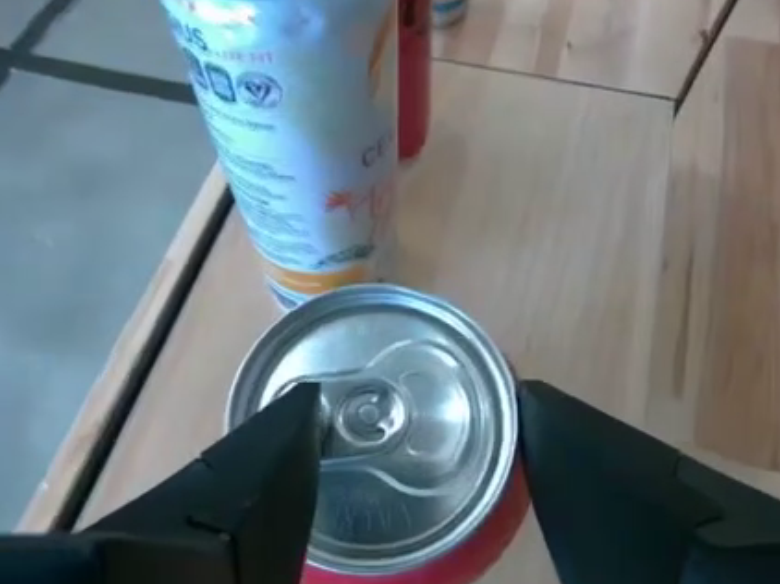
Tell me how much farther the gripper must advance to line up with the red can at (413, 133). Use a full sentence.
Projected onto the approach axis, the distance from the fingertips to the red can at (413, 133) comes to 19.5 cm.

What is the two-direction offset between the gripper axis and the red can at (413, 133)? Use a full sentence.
The alignment correction needed for the red can at (413, 133) in the tool frame is 0.9 cm right and 3.6 cm up.

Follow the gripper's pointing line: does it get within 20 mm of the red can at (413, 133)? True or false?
false

